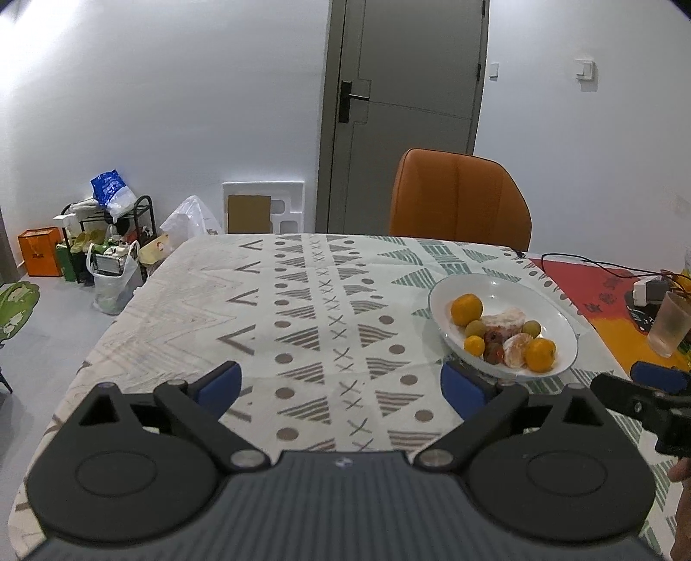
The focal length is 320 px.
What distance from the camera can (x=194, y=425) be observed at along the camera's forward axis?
0.226 ft

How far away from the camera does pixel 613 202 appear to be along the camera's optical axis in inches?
30.44

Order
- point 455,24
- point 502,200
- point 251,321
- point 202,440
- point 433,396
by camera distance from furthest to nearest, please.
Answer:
point 455,24 > point 502,200 > point 251,321 > point 433,396 > point 202,440

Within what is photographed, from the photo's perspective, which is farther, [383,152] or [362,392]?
[383,152]

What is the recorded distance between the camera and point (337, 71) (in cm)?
142.4

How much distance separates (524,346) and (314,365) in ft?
0.828

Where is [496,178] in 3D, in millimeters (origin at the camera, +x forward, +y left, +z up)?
(877, -475, 342)

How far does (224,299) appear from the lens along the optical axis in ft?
1.358

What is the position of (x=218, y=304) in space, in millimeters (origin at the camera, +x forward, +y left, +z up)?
(402, 164, -22)

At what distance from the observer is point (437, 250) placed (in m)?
0.609

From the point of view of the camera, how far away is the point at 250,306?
0.403 m

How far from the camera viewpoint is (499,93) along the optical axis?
1345 mm

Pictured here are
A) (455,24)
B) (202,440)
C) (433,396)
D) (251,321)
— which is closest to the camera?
(202,440)

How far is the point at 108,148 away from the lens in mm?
1428

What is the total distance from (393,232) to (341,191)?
107.9cm

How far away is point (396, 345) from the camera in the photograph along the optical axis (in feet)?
1.205

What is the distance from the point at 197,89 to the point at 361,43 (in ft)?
3.010

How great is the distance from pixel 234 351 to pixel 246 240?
301 millimetres

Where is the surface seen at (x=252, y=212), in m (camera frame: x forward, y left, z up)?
(1.731, 0.508, 0.425)

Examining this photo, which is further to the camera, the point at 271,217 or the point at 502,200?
the point at 271,217

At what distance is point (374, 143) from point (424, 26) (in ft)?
2.605

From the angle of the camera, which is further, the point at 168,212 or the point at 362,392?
the point at 168,212

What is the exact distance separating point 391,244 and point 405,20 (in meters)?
1.566
